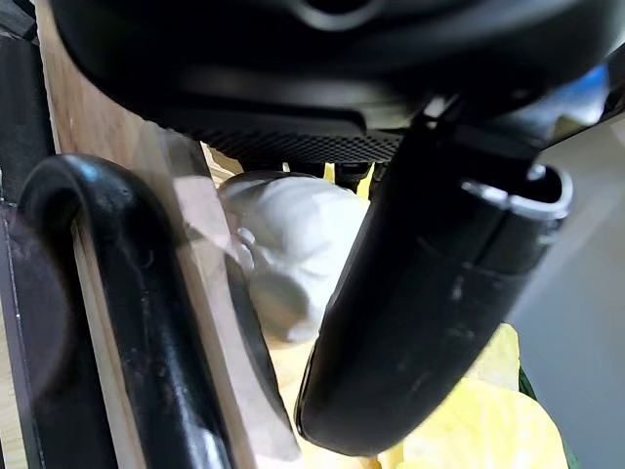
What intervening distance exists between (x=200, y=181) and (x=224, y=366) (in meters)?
0.05

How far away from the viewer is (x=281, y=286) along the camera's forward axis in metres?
0.08

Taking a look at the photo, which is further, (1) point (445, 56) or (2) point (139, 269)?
(2) point (139, 269)

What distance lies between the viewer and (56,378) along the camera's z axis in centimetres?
9.1

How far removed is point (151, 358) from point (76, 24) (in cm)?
5.9

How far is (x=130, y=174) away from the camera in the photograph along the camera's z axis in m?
0.08

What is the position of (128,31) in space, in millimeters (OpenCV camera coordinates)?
(-29, -31, 42)

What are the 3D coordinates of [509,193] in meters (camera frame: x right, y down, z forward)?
(0.026, -0.008, 0.043)

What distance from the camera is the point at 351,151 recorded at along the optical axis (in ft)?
0.24

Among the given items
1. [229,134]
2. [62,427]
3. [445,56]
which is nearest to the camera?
[445,56]

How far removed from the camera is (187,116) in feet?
0.18

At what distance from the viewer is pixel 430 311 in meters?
0.05

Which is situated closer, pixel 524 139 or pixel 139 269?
pixel 524 139

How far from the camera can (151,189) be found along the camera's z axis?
0.08m

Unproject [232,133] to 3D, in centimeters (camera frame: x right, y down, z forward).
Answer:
(-2.0, -2.3, 6.1)

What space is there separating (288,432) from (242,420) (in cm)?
1.2

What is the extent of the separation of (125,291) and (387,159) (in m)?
0.07

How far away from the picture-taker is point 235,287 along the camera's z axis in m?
0.07

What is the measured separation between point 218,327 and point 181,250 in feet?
0.07

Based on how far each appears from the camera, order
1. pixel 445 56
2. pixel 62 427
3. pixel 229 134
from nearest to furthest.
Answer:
pixel 445 56, pixel 229 134, pixel 62 427

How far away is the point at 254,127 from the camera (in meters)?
0.06
